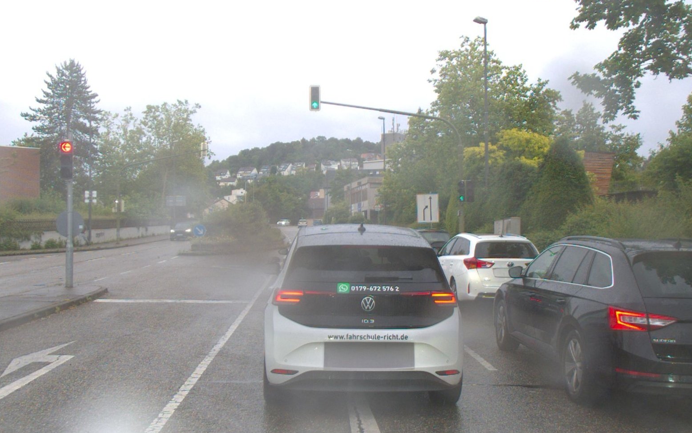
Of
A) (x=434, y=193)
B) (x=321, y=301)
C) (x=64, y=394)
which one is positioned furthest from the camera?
(x=434, y=193)

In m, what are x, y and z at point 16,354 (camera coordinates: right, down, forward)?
(-3.95, 1.57, 8.56)

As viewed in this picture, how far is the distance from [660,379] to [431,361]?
1792 mm

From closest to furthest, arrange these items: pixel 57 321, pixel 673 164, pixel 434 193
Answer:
1. pixel 57 321
2. pixel 673 164
3. pixel 434 193

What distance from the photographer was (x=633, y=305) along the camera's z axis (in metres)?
5.88

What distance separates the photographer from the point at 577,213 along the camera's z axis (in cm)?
2215

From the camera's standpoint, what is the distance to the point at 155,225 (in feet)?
234

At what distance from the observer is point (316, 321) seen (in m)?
5.76

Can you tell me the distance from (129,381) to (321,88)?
2308 cm

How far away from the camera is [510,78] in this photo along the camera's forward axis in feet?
190

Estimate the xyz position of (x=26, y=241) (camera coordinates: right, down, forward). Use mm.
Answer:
(-19404, 1469, 43414)

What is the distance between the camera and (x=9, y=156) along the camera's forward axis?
251ft

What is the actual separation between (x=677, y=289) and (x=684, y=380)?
0.68 m

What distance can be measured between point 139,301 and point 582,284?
34.1ft

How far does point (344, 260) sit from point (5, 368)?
435 centimetres

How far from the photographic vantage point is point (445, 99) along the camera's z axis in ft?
176

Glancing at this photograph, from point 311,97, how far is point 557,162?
32.5ft

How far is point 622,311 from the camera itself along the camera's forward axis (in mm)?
5889

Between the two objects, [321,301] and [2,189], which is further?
[2,189]

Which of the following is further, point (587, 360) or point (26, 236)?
point (26, 236)

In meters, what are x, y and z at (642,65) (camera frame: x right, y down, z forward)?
(6.34, -3.07, 15.57)

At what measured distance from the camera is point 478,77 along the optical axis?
5385cm

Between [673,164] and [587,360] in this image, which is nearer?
[587,360]
